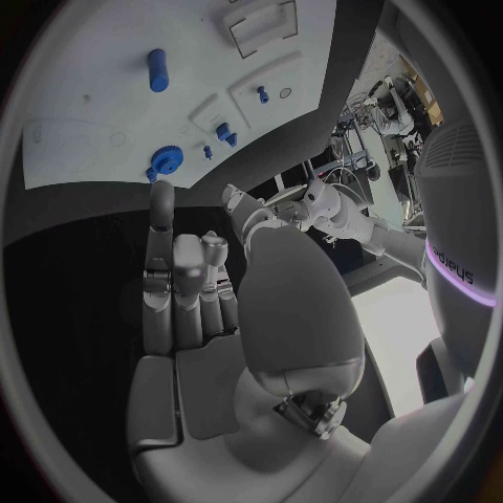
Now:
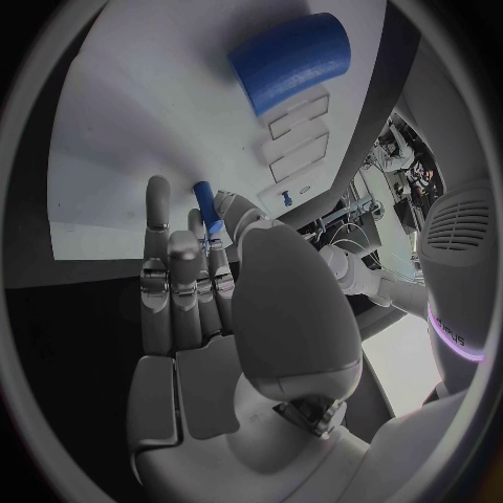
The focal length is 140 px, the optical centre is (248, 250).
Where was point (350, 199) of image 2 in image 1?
[344, 153]
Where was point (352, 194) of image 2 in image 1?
[346, 147]
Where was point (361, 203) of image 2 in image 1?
[354, 158]
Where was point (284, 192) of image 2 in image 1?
[259, 87]
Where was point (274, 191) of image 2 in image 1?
[247, 83]
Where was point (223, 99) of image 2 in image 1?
out of view
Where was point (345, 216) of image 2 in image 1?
[337, 169]
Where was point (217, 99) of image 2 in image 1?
out of view
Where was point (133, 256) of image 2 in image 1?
[99, 176]
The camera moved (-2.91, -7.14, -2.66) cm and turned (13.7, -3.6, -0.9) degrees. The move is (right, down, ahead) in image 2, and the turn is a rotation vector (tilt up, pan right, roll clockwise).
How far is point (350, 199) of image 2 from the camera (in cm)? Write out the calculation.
Same point in image 1: (344, 153)
Lens distortion: too large to triangulate
Depth by eye ≈ 151.5 cm
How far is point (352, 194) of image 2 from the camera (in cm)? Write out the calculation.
Same point in image 1: (346, 147)
Lens distortion: too large to triangulate
Depth by eye ≈ 141.8 cm
